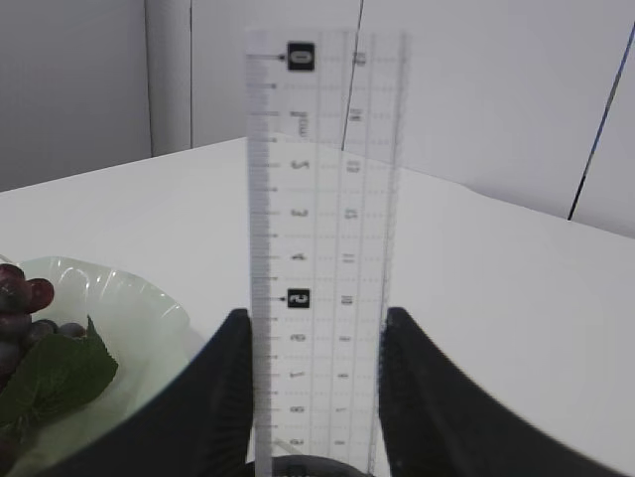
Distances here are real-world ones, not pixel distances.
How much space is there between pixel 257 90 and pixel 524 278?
1.680 feet

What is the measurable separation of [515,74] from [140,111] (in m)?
0.847

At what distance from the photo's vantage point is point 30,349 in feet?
0.909

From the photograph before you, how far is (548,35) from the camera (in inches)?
27.05

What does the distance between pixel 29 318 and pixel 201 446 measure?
0.859 ft

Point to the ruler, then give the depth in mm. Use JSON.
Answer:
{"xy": [322, 249], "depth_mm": 104}

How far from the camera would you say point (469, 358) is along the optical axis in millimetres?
405

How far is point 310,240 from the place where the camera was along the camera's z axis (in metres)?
0.103

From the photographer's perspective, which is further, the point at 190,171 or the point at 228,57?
the point at 228,57

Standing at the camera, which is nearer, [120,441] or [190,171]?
[120,441]

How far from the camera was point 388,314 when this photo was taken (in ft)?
0.369

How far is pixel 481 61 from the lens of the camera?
2.444ft

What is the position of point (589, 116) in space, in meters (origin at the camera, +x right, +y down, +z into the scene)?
(0.379, -0.144, 0.690)

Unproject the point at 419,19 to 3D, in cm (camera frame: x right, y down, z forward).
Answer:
(15.7, -31.6, 77.5)

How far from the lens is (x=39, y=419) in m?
0.287

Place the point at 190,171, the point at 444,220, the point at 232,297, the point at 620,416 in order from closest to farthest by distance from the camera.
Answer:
the point at 620,416 < the point at 232,297 < the point at 444,220 < the point at 190,171

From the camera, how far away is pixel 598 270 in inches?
22.59

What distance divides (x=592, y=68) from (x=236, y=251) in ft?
1.774
